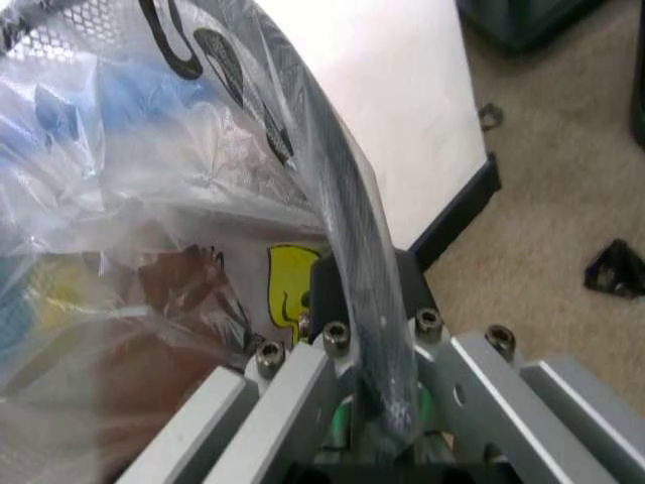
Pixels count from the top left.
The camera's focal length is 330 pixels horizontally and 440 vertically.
The scene depth at the surface at (616, 325) is 36 centimetres.
The distance separating the surface at (456, 110) and the surface at (371, 95) is roughly 14 centimetres.
The surface at (571, 145) is at a depth of 51 centimetres.
The distance between the camera and the surface at (531, 274) comes out to 44 centimetres.
The distance from the camera to the surface at (456, 110) is 46 centimetres.
